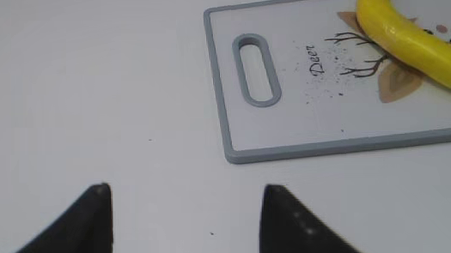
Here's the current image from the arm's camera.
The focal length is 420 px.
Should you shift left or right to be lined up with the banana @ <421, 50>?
right
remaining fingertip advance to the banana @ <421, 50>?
30.5 cm
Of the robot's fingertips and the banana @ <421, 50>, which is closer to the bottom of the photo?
the robot's fingertips
